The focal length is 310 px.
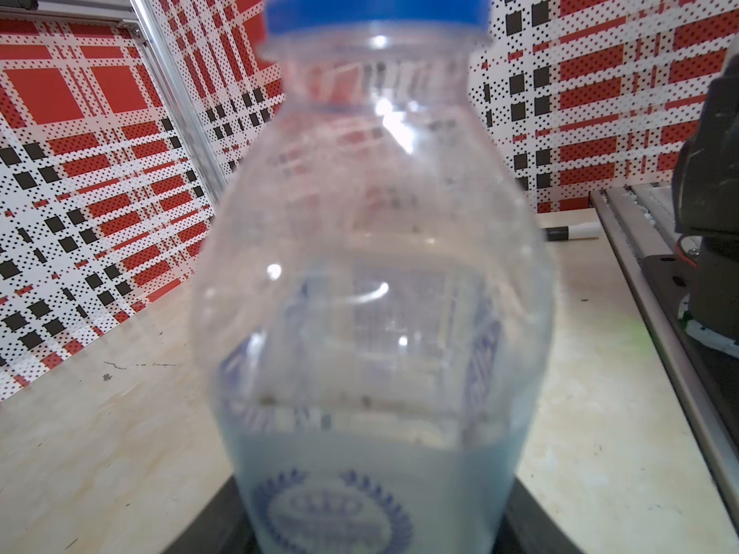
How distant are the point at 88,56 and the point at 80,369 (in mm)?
485

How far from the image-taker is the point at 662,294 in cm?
24.7

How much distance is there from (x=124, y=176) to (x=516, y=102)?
2.242ft

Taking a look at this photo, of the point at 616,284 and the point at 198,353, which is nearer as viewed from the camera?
the point at 616,284

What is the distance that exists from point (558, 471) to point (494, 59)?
0.464 m

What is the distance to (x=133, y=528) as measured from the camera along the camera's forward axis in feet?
0.701

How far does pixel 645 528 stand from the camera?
144 mm

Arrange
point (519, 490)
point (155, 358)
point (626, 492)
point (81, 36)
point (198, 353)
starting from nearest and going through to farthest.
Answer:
point (519, 490) < point (626, 492) < point (198, 353) < point (155, 358) < point (81, 36)

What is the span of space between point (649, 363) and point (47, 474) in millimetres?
495

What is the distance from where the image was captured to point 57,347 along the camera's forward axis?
508 millimetres

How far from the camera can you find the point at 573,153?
1.461ft

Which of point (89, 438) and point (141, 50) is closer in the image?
point (89, 438)

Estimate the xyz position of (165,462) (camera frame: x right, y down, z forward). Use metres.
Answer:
(-0.166, 0.141, 0.255)

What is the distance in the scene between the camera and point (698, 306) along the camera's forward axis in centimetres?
19.9

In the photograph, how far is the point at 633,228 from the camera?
1.151 feet

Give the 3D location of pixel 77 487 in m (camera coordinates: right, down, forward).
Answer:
(-0.240, 0.162, 0.258)

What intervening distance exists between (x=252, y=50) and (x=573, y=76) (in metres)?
0.513

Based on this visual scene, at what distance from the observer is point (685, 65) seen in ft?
1.191

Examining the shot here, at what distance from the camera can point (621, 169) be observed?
434 mm

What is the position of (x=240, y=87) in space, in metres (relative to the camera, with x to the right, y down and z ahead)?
(-0.248, -0.341, 0.597)

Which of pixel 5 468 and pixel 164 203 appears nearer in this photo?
pixel 5 468

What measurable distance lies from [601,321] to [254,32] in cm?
64.3

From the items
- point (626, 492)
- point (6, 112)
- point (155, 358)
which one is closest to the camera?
point (626, 492)
